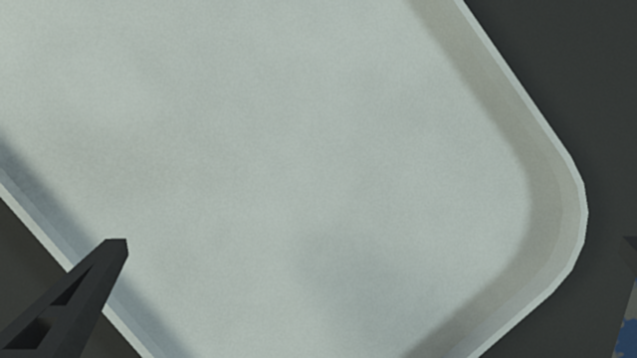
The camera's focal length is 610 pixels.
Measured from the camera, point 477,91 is 7.7 inches away.
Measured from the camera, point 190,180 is 7.2 inches away.
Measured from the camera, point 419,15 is 7.5 inches away.
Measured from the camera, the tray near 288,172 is 7.3 inches away.
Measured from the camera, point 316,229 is 7.4 inches away.
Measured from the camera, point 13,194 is 6.5 inches away.
